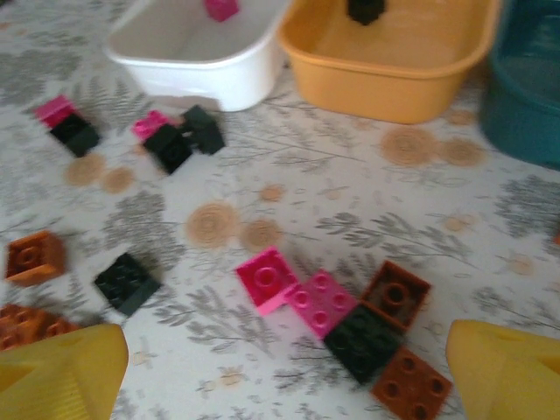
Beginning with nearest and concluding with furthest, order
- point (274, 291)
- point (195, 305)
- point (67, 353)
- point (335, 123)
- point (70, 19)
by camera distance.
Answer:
point (67, 353)
point (274, 291)
point (195, 305)
point (335, 123)
point (70, 19)

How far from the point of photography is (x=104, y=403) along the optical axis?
8.4cm

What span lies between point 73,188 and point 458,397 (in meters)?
0.334

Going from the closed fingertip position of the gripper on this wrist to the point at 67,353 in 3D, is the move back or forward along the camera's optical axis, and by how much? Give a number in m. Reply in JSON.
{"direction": "back", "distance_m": 0.020}

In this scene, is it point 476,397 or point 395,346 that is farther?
point 395,346

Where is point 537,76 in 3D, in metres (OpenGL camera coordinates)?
(0.228, 0.119, -0.301)

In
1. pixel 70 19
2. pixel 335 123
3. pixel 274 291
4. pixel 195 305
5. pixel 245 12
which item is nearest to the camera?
pixel 274 291

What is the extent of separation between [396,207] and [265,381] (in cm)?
15.0

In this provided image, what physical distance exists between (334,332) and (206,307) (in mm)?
92

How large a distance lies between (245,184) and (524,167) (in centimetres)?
21.8

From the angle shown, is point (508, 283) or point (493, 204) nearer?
point (508, 283)

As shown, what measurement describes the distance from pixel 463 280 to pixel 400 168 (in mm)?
97

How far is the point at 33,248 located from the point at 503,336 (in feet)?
0.989

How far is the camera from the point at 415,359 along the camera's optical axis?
0.184m

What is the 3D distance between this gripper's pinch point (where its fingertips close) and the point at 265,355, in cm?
13.3

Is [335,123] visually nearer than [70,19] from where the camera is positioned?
Yes

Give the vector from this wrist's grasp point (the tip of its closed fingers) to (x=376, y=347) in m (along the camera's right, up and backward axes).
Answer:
(0.051, -0.041, -0.096)

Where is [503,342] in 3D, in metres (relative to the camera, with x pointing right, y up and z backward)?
(0.049, -0.030, -0.075)

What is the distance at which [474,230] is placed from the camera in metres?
0.238

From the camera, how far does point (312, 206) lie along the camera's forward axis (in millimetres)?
265

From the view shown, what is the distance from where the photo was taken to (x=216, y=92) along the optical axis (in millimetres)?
296

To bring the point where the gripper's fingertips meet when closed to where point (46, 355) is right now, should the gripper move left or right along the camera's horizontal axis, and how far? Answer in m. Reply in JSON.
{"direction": "left", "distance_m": 0.052}

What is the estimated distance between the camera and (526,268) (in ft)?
0.724

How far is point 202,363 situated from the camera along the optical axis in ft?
0.709

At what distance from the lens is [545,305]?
207mm

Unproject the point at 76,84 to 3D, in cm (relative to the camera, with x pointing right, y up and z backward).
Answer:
(-23.7, 14.4, -38.9)

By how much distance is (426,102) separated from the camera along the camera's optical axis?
26.4 cm
